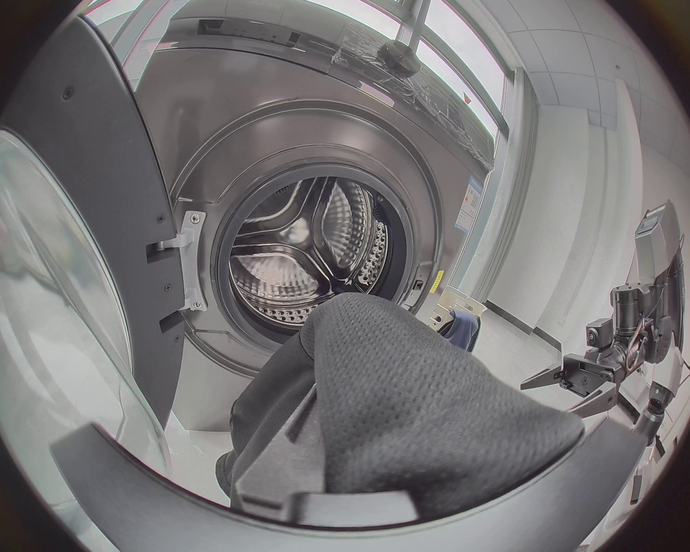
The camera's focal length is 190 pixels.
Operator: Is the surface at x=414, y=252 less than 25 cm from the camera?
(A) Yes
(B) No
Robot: (B)
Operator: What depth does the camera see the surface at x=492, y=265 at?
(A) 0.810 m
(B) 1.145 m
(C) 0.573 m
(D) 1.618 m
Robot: (D)
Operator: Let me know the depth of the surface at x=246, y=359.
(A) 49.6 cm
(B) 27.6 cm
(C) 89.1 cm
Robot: (B)
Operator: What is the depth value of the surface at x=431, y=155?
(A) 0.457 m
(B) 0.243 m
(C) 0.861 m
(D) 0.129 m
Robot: (B)
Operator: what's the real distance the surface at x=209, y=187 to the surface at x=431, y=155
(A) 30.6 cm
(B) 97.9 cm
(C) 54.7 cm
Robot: (A)
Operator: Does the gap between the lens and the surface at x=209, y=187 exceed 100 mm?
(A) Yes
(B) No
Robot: (A)
